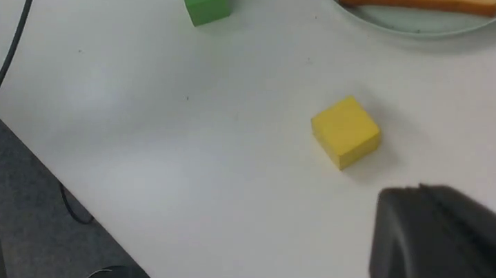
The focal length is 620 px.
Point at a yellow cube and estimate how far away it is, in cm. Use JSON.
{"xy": [344, 126], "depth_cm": 45.3}
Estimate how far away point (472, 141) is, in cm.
46.0
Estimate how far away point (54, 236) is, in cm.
143.7
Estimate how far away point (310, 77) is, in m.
0.52
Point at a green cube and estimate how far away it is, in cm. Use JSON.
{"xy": [206, 1], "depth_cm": 52.9}
